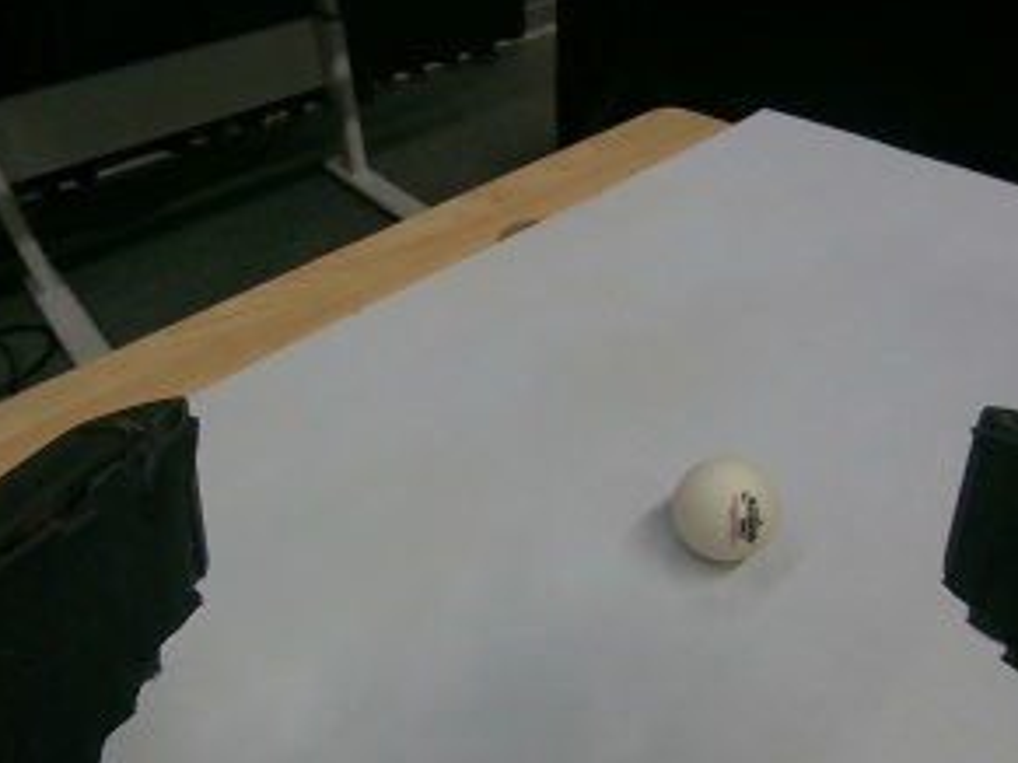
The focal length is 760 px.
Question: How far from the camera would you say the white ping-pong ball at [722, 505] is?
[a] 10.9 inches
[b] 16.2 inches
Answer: a

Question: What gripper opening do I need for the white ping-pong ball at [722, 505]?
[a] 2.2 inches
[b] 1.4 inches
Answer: b

